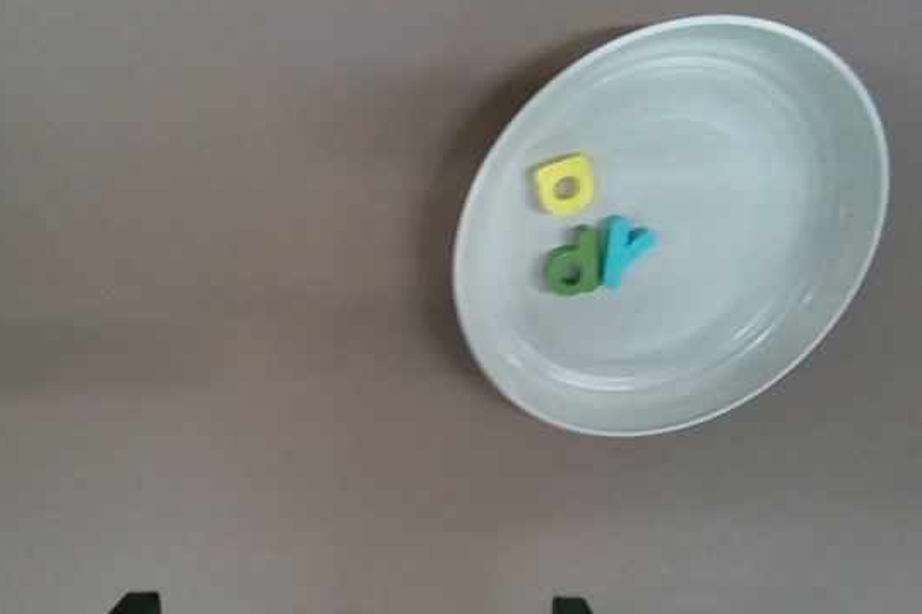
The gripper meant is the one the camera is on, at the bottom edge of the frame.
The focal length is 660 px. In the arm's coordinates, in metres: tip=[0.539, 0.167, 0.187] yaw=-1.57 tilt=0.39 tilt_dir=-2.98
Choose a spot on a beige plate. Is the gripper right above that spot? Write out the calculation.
Beige plate: at (744, 334)
Going straight down, the gripper lands at: (354, 307)
Error right in the image ~ 0.203 m
Error up in the image ~ -0.019 m
Image right, in the arm's axes = (cos(yaw), sin(yaw)) = (cos(-1.57), sin(-1.57)) = (0.001, -1.000)
Image up, in the arm's axes = (-sin(yaw), cos(yaw)) = (1.000, 0.001)
Move = error right * image right + error up * image up = 0.203 * (0.001, -1.000) + (-0.019) * (1.000, 0.001) = (-0.019, -0.203) m
New position = tip + move = (0.539, 0.167) + (-0.019, -0.203) = (0.520, -0.036) m
Distance to move = sqrt((-0.019)**2 + (-0.203)**2) = 0.204 m
Lined up (within 0.02 m)? 0.204 >= 0.02, so no
